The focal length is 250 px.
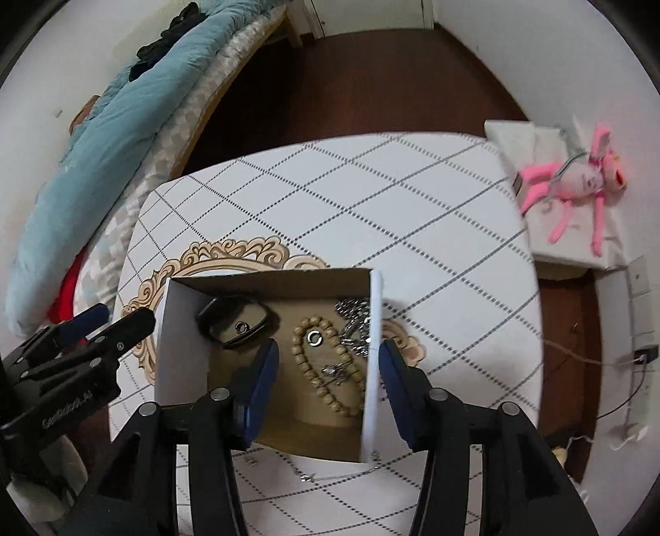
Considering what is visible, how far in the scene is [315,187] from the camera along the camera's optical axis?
268mm

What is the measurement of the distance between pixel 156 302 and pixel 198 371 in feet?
0.444

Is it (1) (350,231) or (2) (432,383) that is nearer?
(2) (432,383)

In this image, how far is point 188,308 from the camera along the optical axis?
0.215m

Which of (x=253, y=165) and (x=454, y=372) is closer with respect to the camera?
(x=454, y=372)

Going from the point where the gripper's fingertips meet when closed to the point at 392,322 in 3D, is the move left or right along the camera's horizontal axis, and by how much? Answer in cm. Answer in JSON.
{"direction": "right", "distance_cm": 5.3}

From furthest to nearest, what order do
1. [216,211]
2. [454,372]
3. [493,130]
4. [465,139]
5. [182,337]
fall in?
1. [493,130]
2. [216,211]
3. [465,139]
4. [182,337]
5. [454,372]

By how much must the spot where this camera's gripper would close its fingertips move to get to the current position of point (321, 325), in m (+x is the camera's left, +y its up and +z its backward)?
(0.007, -0.002, -0.085)

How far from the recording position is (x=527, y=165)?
43.8 centimetres

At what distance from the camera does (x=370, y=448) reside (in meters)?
0.121

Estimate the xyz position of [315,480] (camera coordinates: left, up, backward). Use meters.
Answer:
(0.012, -0.184, -0.180)

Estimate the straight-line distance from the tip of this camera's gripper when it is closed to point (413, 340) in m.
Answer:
0.100

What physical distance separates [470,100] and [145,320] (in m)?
1.310

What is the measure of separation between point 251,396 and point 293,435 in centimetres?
11.8

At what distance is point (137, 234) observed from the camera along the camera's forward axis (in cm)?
34.3

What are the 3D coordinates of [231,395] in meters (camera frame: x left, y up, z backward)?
(0.033, -0.040, -0.077)

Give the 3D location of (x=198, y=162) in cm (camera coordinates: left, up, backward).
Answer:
(64.6, 58.8, -105.1)

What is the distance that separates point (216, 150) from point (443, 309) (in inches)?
49.00

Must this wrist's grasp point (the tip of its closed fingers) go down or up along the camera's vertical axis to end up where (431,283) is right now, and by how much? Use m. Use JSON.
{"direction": "up", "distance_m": 0.034}

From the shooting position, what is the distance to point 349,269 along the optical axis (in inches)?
6.13

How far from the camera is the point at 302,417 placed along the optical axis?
0.200m

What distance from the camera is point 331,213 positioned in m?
0.253

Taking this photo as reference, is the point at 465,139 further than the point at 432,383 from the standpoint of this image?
Yes

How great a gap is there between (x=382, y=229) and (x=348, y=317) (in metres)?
0.089

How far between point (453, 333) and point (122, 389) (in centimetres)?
44.0

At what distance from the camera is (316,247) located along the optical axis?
0.807 ft

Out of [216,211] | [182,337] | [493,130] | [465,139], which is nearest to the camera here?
[182,337]
